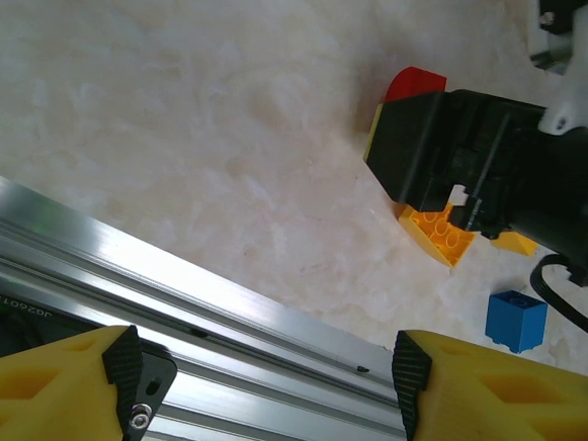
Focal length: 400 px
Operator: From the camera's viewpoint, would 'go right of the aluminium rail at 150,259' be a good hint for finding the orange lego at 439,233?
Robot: yes
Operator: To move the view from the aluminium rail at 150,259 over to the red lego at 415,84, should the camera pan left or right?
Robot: right
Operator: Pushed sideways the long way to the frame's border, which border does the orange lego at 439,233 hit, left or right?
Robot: left
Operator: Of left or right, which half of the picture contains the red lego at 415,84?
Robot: right
